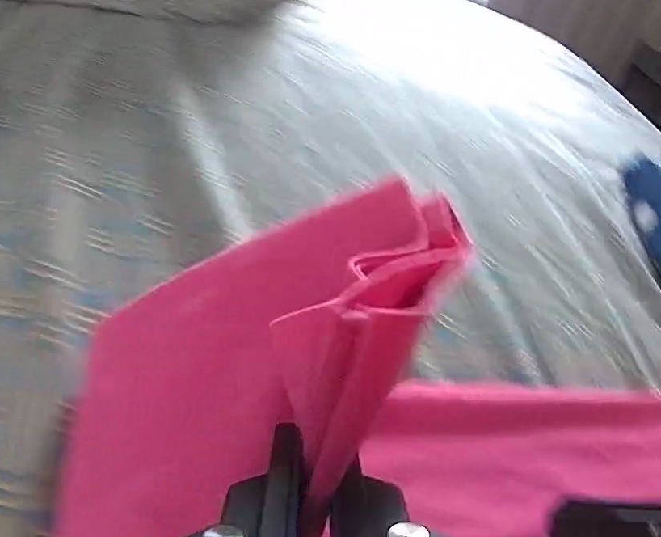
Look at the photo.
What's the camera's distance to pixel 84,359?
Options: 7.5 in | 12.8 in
7.5 in
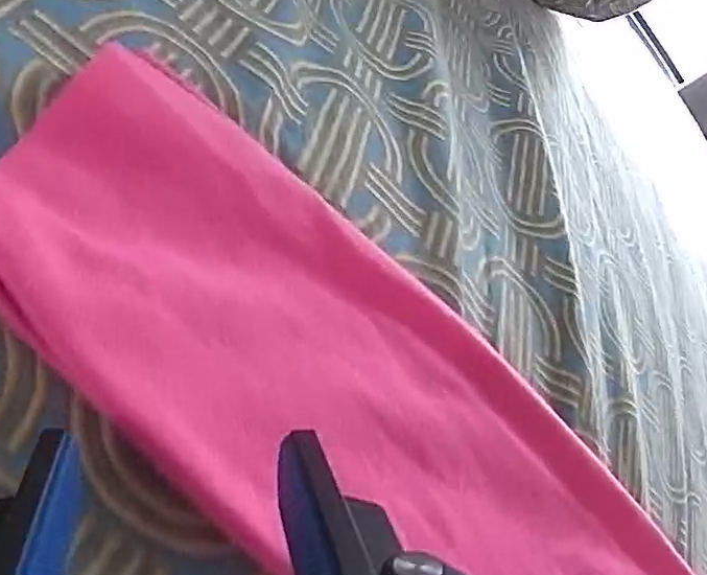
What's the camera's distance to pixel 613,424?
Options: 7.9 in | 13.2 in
13.2 in
